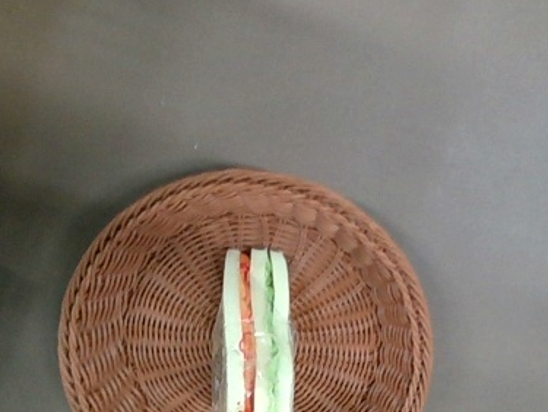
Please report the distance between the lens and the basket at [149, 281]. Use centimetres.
48.7 cm.
